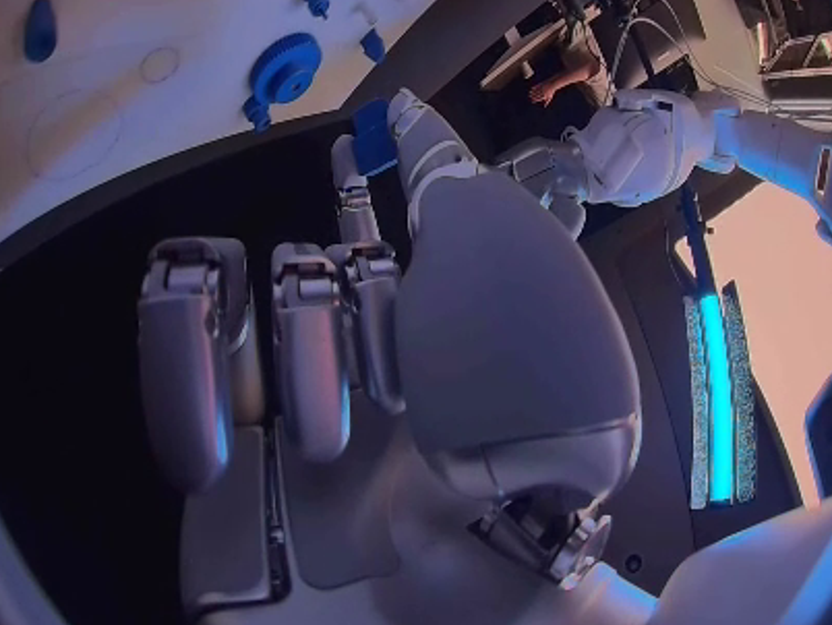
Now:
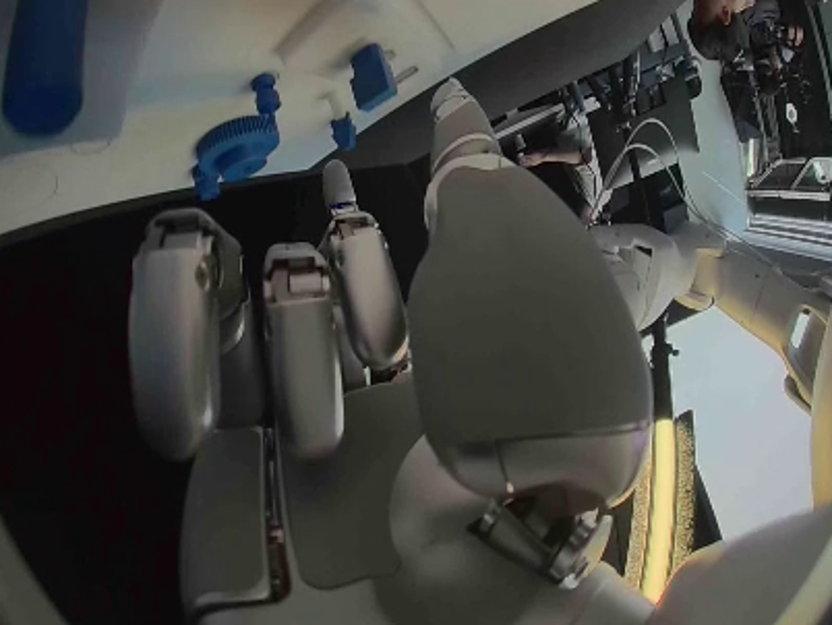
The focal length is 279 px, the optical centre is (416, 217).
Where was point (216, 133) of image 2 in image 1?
[267, 54]
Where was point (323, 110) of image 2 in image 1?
[358, 23]
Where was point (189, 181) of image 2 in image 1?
[242, 120]
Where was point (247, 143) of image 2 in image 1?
[295, 60]
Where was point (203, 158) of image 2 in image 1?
[257, 84]
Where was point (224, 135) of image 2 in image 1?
[274, 55]
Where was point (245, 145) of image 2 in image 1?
[293, 62]
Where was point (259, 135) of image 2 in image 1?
[305, 52]
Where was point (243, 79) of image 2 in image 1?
out of view
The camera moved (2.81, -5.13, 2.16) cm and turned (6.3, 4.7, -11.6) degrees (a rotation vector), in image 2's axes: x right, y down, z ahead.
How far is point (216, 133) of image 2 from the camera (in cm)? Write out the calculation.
Match in image 1: (267, 54)
Lens distortion: too large to triangulate
Estimated depth ≈ 14.7 cm
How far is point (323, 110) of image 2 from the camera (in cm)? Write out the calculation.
Match in image 1: (358, 23)
Lens distortion: too large to triangulate
Estimated depth ≈ 21.0 cm
